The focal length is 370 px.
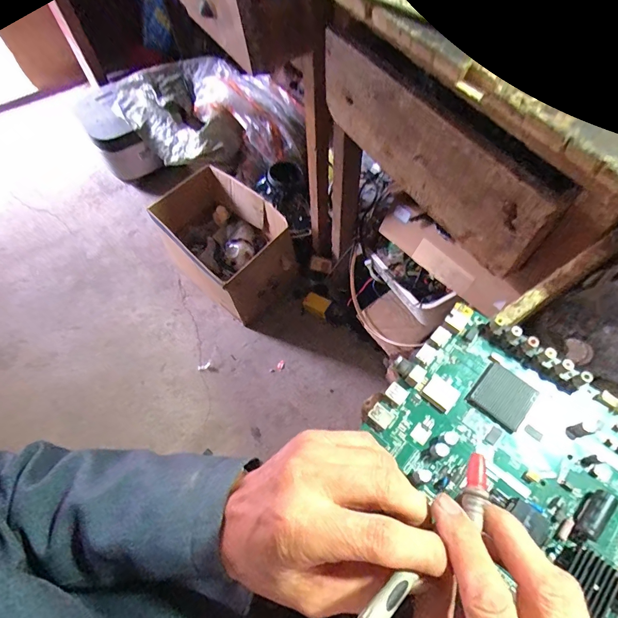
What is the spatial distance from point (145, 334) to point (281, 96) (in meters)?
0.90

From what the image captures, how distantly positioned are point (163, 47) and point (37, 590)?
2.24 metres

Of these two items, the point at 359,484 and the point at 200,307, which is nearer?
the point at 359,484

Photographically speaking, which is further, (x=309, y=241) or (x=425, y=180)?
(x=309, y=241)

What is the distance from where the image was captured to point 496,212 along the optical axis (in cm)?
41.5

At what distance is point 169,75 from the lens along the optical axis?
137.9 centimetres

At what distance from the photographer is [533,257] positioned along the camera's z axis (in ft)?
1.48

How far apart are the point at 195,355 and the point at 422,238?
2.371 feet

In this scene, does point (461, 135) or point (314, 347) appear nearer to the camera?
point (461, 135)

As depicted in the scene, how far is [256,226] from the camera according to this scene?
46.16 inches

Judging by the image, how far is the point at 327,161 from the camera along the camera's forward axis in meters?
0.88

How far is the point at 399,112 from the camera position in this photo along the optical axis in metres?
0.47

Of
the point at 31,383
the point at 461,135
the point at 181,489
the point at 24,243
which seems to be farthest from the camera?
the point at 24,243

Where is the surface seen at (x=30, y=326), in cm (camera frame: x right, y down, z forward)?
(-86.1, 5.3, 114.6)

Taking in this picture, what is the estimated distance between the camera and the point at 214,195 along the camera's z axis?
1186 mm

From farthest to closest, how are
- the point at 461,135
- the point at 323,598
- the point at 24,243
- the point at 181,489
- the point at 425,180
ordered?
the point at 24,243 > the point at 425,180 > the point at 461,135 > the point at 181,489 > the point at 323,598

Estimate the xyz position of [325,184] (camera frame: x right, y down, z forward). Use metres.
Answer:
(0.042, -0.318, 0.949)

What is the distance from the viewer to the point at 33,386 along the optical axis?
106.8 cm

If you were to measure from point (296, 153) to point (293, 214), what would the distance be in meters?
0.21

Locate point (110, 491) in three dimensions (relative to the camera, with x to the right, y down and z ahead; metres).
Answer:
(-0.141, 0.130, 0.264)

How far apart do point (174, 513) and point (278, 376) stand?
83.8 centimetres

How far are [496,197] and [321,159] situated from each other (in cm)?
55.4

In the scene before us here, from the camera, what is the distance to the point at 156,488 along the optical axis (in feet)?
0.84
